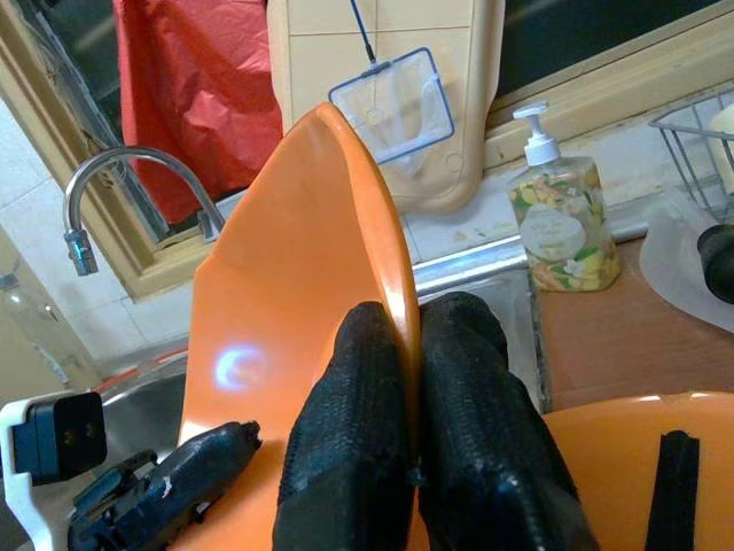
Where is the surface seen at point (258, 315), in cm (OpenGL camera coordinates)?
(-5.5, -2.2, -23.5)

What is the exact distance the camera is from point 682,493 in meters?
0.226

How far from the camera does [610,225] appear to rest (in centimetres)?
51.2

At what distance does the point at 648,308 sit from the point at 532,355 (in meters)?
0.104

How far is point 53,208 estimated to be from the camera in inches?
32.45

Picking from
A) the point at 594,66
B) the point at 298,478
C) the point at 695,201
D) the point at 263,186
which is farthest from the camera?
the point at 594,66

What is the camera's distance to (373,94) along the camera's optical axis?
0.531 metres

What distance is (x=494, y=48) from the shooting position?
0.525 meters

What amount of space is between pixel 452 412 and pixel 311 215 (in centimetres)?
13.1

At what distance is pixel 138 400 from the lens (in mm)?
731

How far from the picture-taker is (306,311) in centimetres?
21.5

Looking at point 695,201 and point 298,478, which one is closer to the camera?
point 298,478

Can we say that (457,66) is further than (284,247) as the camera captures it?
Yes

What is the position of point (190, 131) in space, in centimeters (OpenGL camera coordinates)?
(-27.2, 21.5, -71.1)

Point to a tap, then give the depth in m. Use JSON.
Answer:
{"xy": [82, 249], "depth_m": 0.582}

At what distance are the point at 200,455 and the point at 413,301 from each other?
0.177 meters

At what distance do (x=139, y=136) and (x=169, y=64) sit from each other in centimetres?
11.3

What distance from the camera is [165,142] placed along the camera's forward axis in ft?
2.344
